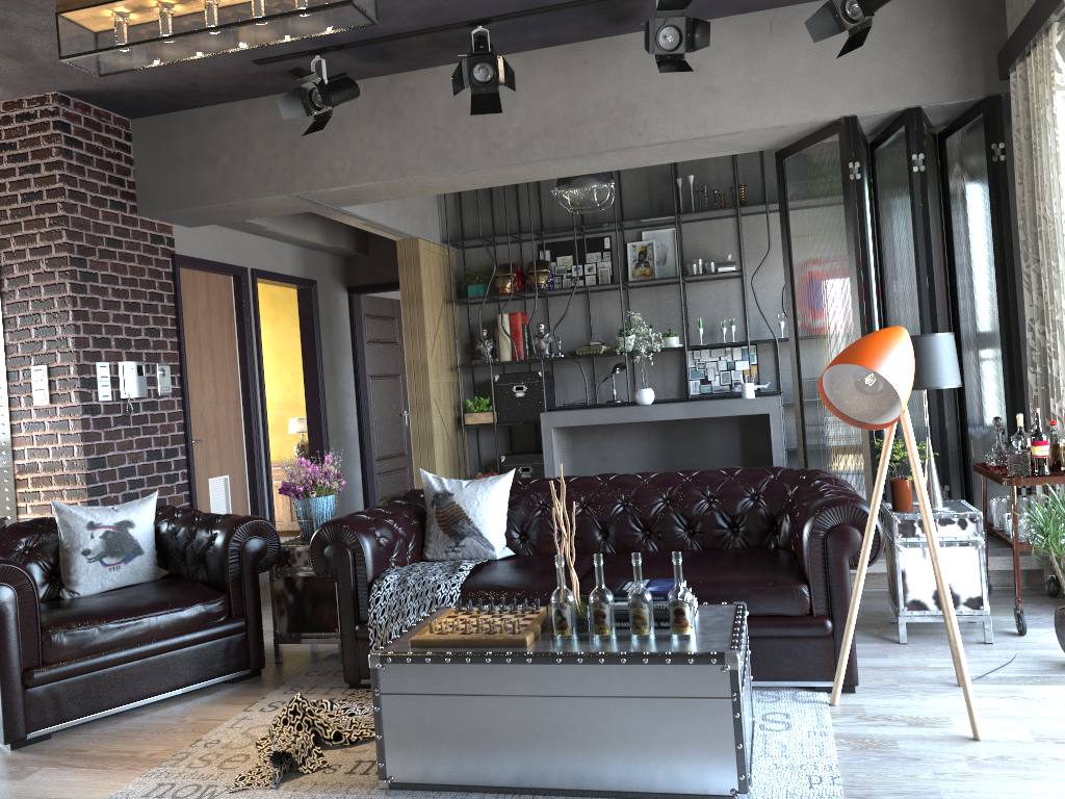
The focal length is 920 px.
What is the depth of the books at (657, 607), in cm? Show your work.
Endpoints: (614, 610), (696, 607)
True size ≈ 29.7 cm
Size in the image = √((696 − 614)² + (610 − 607)²) = 82 px
Depth = focal length × true size / size in the image = 920 × 29.7 / 82 = 333.2 cm
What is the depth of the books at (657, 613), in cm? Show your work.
Endpoints: (615, 622), (696, 623)
True size ≈ 29.4 cm
Size in the image = √((696 − 615)² + (623 − 622)²) = 81 px
Depth = focal length × true size / size in the image = 920 × 29.4 / 81 = 333.9 cm
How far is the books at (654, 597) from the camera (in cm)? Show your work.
Endpoints: (616, 601), (696, 596)
True size ≈ 29.3 cm
Size in the image = √((696 − 616)² + (601 − 596)²) = 80 px
Depth = focal length × true size / size in the image = 920 × 29.3 / 80 = 336.9 cm
